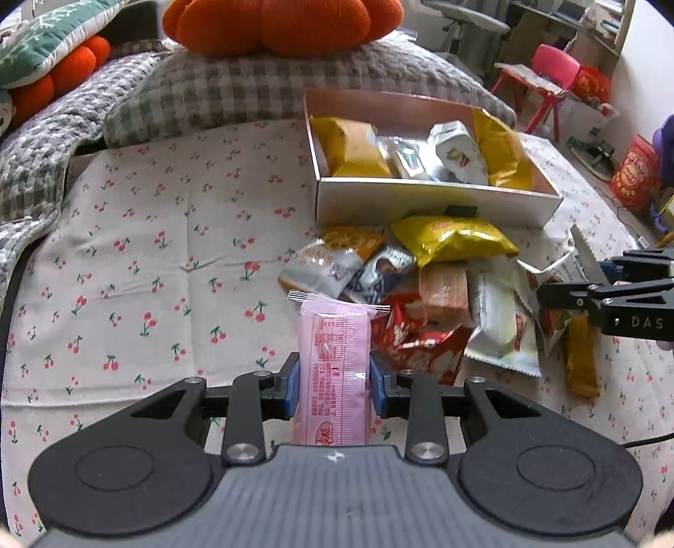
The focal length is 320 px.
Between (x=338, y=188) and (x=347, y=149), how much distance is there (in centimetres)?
4.8

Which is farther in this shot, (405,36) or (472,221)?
(405,36)

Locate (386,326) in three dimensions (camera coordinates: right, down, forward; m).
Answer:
(0.031, 0.024, 0.181)

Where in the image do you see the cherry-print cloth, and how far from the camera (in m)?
(147, 261), 0.224 m

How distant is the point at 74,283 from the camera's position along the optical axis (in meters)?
0.204

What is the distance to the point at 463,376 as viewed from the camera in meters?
0.190

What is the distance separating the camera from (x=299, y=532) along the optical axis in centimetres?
3.9

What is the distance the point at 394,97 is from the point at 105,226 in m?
0.364

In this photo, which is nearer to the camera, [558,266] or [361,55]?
[558,266]

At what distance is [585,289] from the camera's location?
0.155 meters

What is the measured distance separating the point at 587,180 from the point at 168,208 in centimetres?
163.6

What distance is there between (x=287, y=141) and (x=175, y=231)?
0.165m

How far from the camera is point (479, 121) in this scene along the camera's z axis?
0.940 feet

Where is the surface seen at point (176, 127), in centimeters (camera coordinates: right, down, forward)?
(-19.5, -19.7, 31.6)

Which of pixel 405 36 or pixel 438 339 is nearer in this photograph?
pixel 438 339

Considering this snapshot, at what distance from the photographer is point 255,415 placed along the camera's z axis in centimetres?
7.5

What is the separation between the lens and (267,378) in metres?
0.104

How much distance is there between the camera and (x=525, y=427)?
2.40 inches
